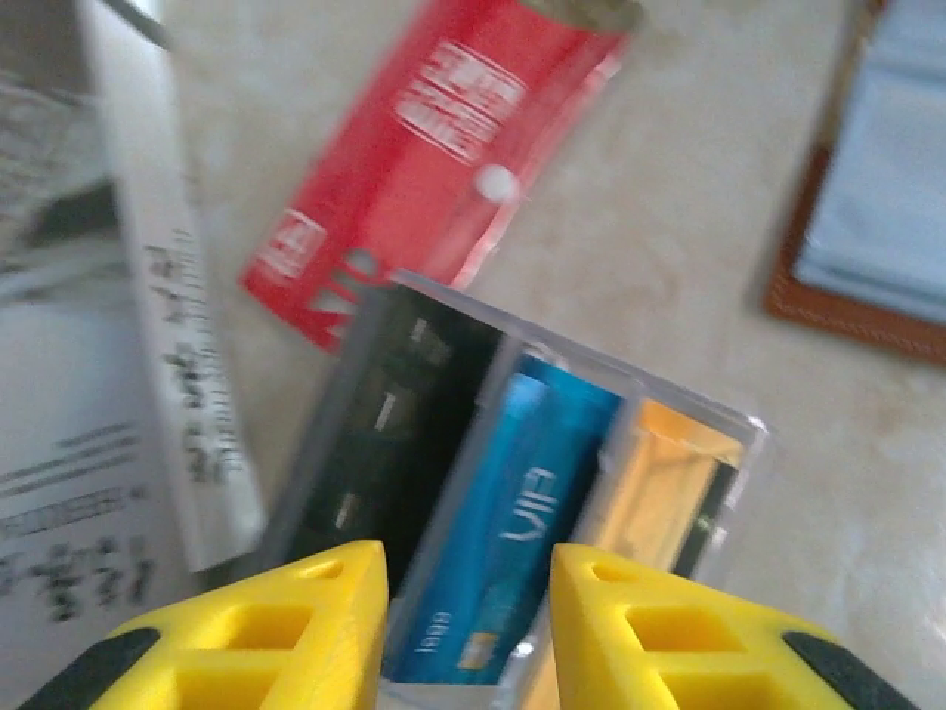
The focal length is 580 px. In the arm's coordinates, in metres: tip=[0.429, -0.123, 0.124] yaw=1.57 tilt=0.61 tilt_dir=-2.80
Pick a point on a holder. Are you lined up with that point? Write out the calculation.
Holder: at (887, 222)
Spot straight below the gripper: (519, 516)
Gap right in the image ≈ 0.106 m
Gap up in the image ≈ 0.085 m
Image right, in the arm's axes = (cos(yaw), sin(yaw)) = (cos(1.57), sin(1.57)) = (0.001, 1.000)
Image up, in the arm's axes = (-sin(yaw), cos(yaw)) = (-1.000, 0.001)
Move = gap right · image right + gap up · image up = 0.106 · (0.001, 1.000) + 0.085 · (-1.000, 0.001) = (-0.085, 0.106) m
Target = tip + move = (0.429, -0.123) + (-0.085, 0.106) = (0.344, -0.017) m
Length of the move = √((-0.085)² + 0.106²) = 0.136 m
Lined up (within 0.02 m)? 0.136 ≥ 0.02, so no
